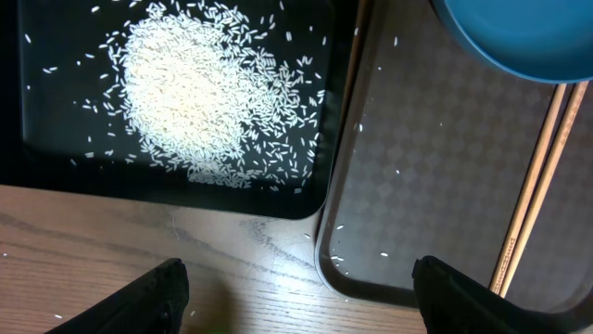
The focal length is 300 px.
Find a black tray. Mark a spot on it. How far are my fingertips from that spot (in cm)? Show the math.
Where the fingertips would meet: pixel (295, 274), depth: about 9.5 cm
Black tray: pixel (431, 166), depth: about 26.9 cm
Forward = object depth - fingertip depth = 26.9 - 9.5 = 17.4 cm
Right of the fingertips: about 12.0 cm
Down from the fingertips: about -3.5 cm
Straight-line distance = sqrt(forward^2 + right^2 + down^2) = sqrt(17.4^2 + 12.0^2 + (-3.5)^2) = 21.4 cm
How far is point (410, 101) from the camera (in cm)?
25.7
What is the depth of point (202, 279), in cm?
28.6
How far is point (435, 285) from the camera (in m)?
0.08
